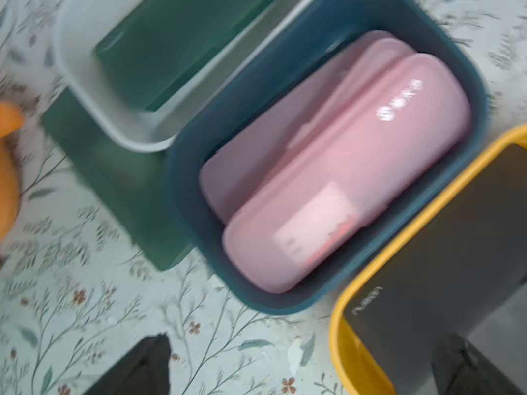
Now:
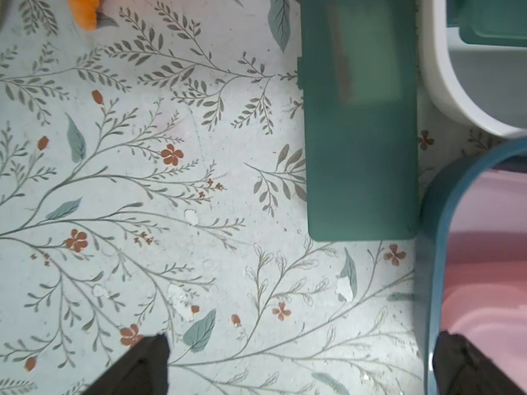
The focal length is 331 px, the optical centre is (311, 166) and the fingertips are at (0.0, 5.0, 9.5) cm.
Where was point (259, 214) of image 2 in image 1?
[144, 284]
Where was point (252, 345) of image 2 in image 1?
[194, 363]
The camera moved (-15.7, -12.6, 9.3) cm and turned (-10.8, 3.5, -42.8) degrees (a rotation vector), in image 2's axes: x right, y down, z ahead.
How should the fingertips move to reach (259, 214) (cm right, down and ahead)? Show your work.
Same point in image 1: (144, 284)
Lens distortion: small
With the camera's turn undone = (144, 284) rotated by (10.8, -3.5, 42.8) degrees = (107, 73)
Shift in x = 107 - 259 = -152 px
Pixels from centre = 107 - 311 = -204 px
Depth = (focal length × move right - pixels from centre × move ahead) / shift = (331 × (-15.7) - (-204) × 9.3) / (-152) = (-5196.7 - (-1897.2)) / (-152) = -3299.5 / (-152) = 21.7 cm
Right of the camera ≈ -3.4 cm
Down from the camera ≈ 2.9 cm
Offset = (right, down, depth) - fingertips = (-3.4, 2.9, 21.7) - (0.0, 5.0, 9.5) = (-3.4, -2.1, 12.2) cm
Is that point where the fingertips would close? no
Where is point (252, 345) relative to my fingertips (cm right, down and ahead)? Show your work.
Same point in image 1: (194, 363)
Lens distortion: small
With the camera's turn undone = (194, 363) rotated by (10.8, -3.5, 42.8) degrees = (101, 166)
Shift in y = 166 - 345 = -179 px
Pixels from centre = 166 - 166 = 0 px
Depth = (focal length × move down - pixels from centre × move ahead) / shift = (331 × (-12.6) - 0 × 9.3) / (-179) = (-4170.6 - 0) / (-179) = -4170.6 / (-179) = 23.3 cm
Right of the camera ≈ -4.1 cm
Down from the camera ≈ 11.8 cm
Offset = (right, down, depth) - fingertips = (-4.1, 11.8, 23.3) - (0.0, 5.0, 9.5) = (-4.1, 6.8, 13.8) cm
Is that point where the fingertips would close? no
